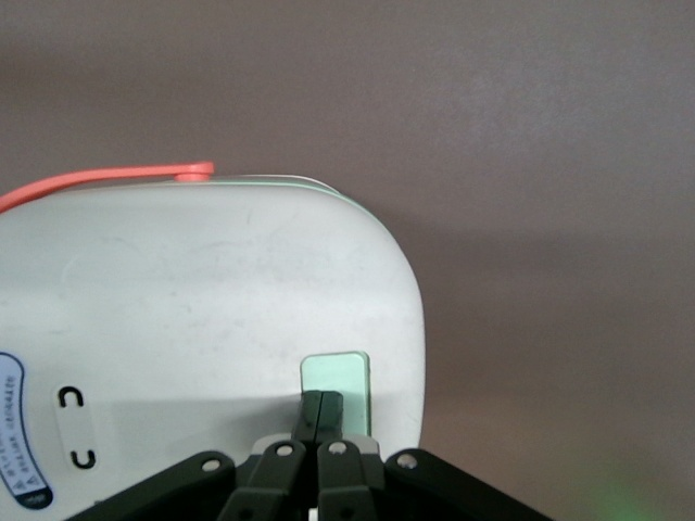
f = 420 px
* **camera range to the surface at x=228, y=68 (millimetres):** 289
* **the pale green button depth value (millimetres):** 155
